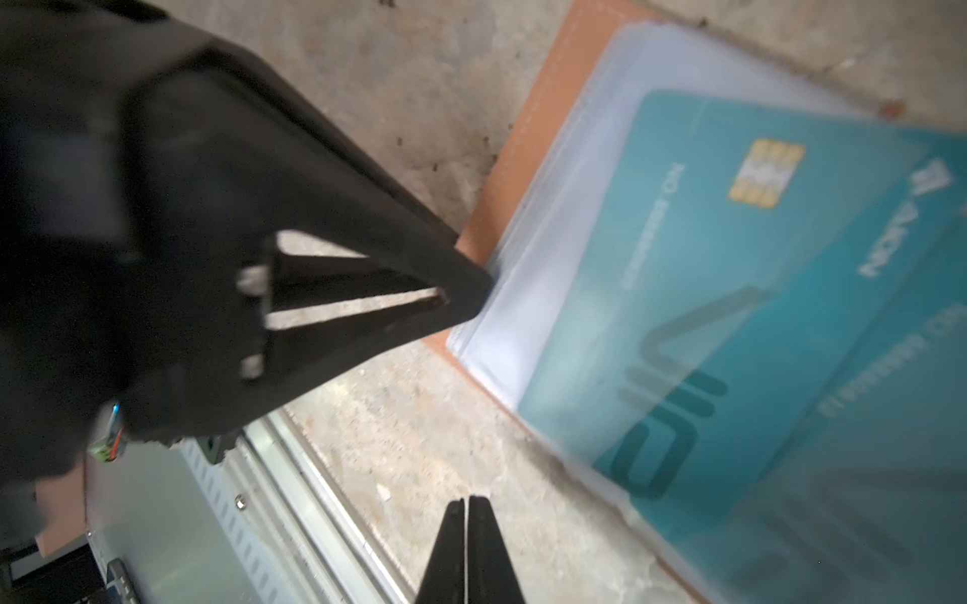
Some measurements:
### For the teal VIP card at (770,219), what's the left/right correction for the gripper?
right: 6.4 centimetres

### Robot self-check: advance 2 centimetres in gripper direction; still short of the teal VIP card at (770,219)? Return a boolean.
false

